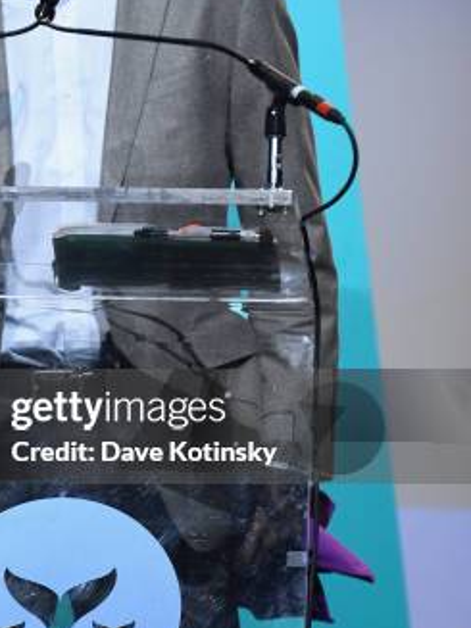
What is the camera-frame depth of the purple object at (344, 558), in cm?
547.2
